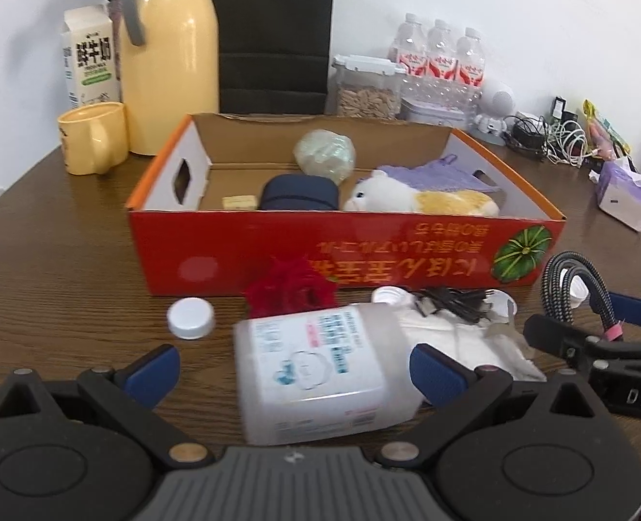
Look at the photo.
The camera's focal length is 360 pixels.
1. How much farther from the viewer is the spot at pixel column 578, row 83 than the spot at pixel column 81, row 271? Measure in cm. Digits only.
38.8
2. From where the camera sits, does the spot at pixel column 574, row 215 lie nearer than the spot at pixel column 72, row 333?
No
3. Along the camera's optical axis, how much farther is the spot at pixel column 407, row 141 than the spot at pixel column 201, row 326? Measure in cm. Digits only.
21.2
